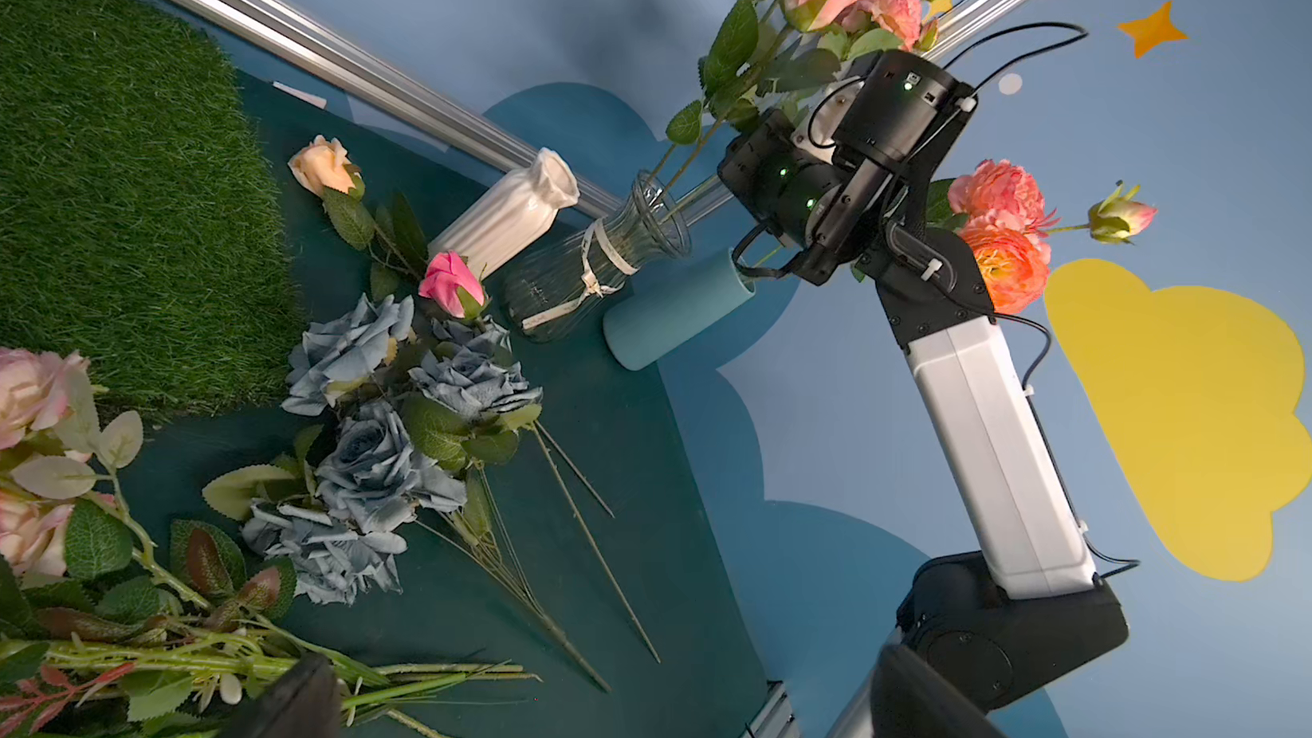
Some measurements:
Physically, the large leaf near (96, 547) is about 3.4 centimetres in length.
